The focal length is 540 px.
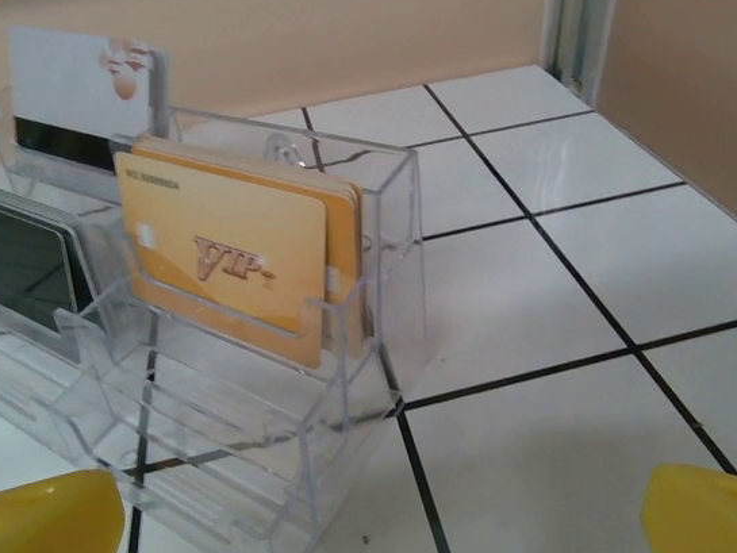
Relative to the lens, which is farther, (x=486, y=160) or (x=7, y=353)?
(x=486, y=160)

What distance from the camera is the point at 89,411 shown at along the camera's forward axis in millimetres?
217

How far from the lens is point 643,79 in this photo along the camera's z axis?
0.408 metres

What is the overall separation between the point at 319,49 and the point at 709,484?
43.4 centimetres

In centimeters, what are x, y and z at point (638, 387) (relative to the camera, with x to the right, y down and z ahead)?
(10.4, 4.3, 20.2)

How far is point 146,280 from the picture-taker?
0.634 ft

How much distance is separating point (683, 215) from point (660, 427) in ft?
0.452

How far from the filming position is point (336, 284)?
5.97 inches

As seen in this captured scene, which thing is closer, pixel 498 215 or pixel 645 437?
pixel 645 437

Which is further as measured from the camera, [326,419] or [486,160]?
[486,160]

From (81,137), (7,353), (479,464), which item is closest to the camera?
(479,464)

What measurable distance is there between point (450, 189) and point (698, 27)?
203 millimetres

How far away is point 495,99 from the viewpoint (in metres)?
0.405

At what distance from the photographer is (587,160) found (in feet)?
1.076

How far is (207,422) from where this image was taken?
208 millimetres

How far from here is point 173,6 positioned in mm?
402

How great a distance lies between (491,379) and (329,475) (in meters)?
0.074

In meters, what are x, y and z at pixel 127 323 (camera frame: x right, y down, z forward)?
(-0.093, 0.018, 0.205)

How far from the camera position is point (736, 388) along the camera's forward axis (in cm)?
19.7

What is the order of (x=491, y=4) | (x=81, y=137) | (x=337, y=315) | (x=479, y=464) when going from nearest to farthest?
(x=337, y=315), (x=479, y=464), (x=81, y=137), (x=491, y=4)

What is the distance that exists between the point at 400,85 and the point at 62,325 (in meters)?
0.363

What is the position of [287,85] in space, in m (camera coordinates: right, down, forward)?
(-0.068, -0.159, 0.452)

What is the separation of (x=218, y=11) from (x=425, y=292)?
29.6 centimetres
